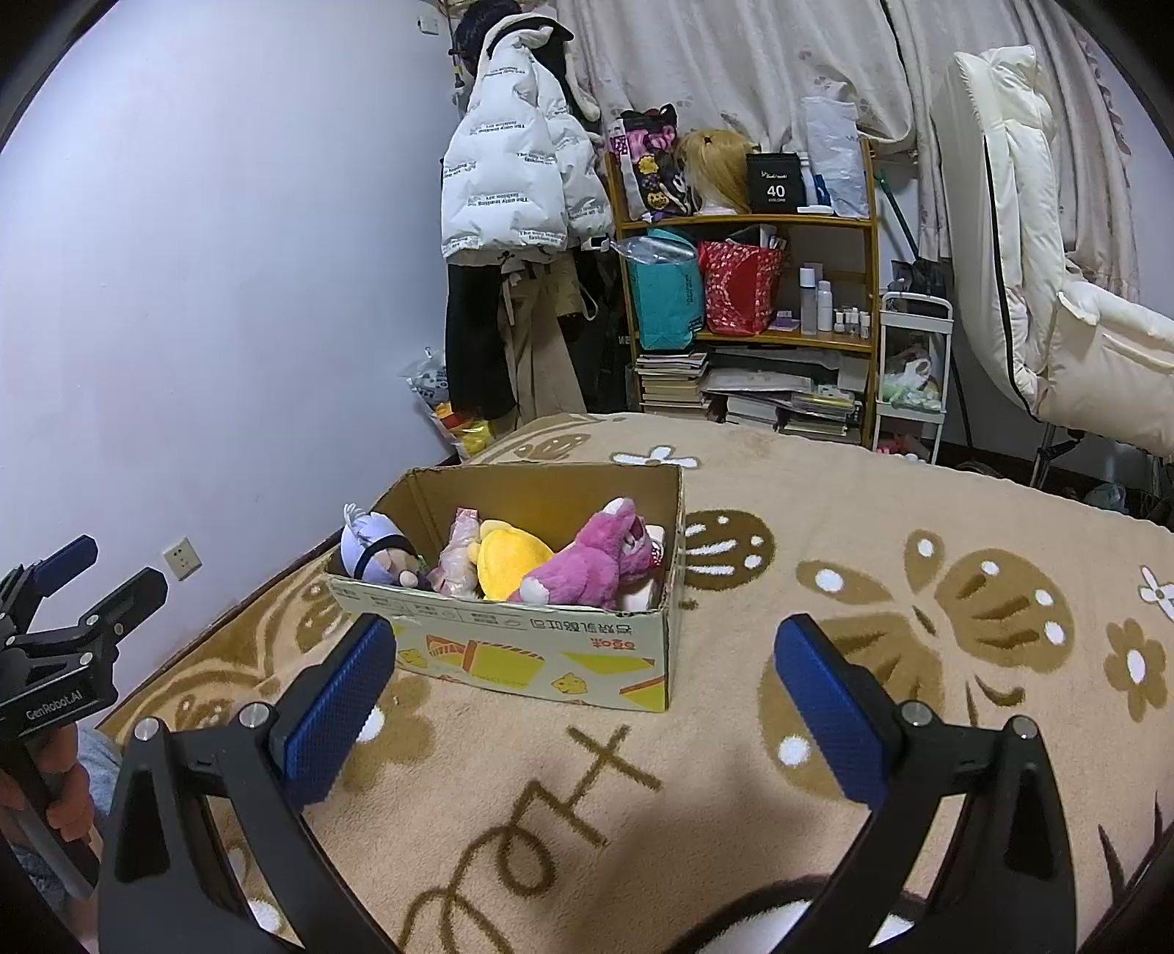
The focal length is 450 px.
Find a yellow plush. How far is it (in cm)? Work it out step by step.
Pixel: (507, 551)
Edges: (477, 577), (525, 532)
Size in pixels = sqrt((525 - 477)**2 + (577 - 532)**2) = 66 px
True size ~ 5.5 cm
Distance from the camera = focal length * true size / size in pixels = 450 * 5.5 / 66 = 37.5 cm
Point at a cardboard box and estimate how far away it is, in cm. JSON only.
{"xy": [580, 654], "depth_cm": 25.4}
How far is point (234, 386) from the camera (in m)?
0.882
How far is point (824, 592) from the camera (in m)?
0.340
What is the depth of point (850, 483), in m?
0.470
